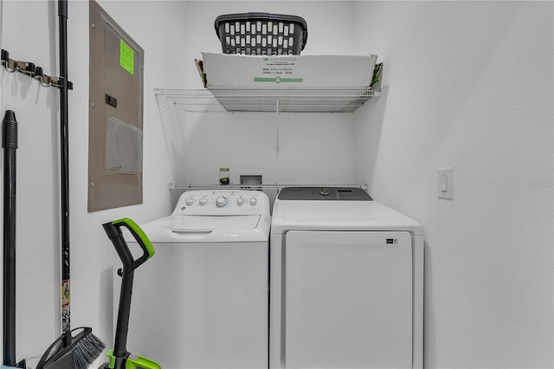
The cardboard box — how long is it?
(A) 0.5 meters
(B) 2.1 meters
(C) 1.1 meters
(D) 0.3 meters
(C) 1.1 meters
What is the depth value of the cardboard box?
(A) 1.9 meters
(B) 1.3 meters
(A) 1.9 meters
Which is larger in absolute terms, the wire shelf located at (x=265, y=100) or the black mesh basket?
(A) the wire shelf
(B) the black mesh basket
(A) the wire shelf
